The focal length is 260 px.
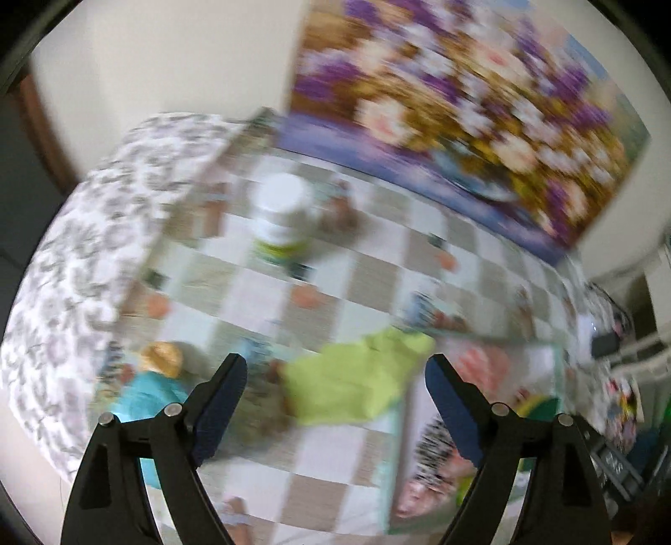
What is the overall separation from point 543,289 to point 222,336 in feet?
1.701

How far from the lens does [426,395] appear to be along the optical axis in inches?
10.18

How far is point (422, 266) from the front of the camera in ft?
1.072

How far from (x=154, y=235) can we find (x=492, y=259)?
0.503 meters

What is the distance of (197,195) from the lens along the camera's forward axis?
11.65 inches

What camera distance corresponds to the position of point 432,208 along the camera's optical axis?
37.5 cm

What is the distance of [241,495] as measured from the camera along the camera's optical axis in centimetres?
18.7

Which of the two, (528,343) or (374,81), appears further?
(528,343)

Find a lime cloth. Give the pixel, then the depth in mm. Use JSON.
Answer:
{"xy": [357, 377], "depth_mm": 256}

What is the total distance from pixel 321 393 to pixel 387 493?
137 millimetres

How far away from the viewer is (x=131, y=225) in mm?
279

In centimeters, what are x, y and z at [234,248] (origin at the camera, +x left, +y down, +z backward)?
(12.1, -4.8, -29.2)

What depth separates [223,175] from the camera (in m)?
0.323

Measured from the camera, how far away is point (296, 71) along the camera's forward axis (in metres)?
0.265

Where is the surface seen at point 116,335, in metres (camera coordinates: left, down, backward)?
(0.245, 0.053, -0.208)

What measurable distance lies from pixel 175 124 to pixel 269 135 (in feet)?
0.754

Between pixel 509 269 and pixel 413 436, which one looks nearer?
pixel 413 436

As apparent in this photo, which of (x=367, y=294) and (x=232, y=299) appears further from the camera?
(x=367, y=294)
